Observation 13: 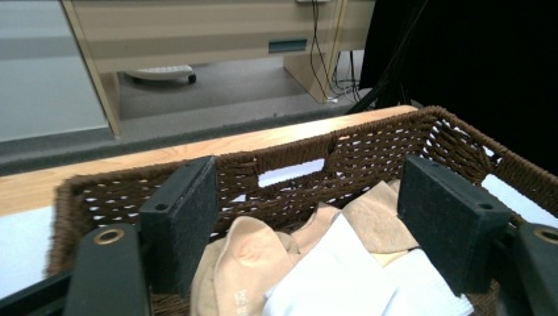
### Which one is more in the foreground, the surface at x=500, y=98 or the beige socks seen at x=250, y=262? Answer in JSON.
{"answer": "beige socks seen at x=250, y=262"}

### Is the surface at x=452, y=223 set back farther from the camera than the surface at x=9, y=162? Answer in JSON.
{"answer": false}

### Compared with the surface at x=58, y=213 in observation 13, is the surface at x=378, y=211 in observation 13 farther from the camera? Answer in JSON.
{"answer": true}

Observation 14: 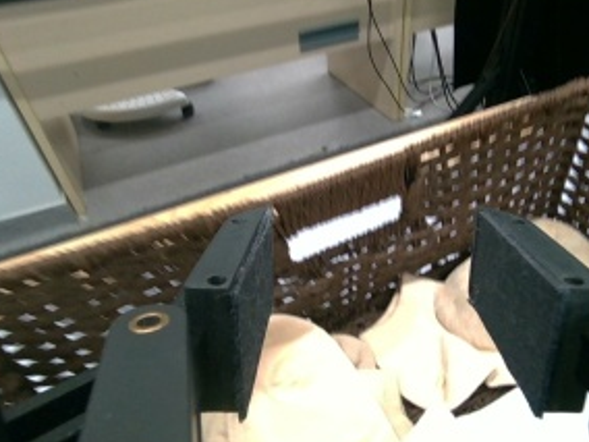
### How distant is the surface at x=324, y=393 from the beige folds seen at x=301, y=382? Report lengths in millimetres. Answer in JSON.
{"answer_mm": 14}

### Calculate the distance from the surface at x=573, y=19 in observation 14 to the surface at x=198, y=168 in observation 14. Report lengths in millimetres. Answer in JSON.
{"answer_mm": 1294}

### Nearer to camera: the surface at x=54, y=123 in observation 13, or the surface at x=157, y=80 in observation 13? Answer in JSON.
{"answer": "surface at x=54, y=123 in observation 13"}

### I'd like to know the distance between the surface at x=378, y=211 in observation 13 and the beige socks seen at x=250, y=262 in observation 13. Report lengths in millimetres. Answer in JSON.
{"answer_mm": 159}

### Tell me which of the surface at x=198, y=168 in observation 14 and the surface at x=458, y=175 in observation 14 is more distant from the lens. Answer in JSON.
{"answer": "surface at x=198, y=168 in observation 14"}

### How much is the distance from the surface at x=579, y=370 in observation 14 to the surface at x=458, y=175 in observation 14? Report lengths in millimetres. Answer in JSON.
{"answer_mm": 222}

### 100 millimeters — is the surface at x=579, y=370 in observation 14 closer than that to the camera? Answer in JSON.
{"answer": true}

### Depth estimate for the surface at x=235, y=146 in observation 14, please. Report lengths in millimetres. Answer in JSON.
{"answer_mm": 1706}

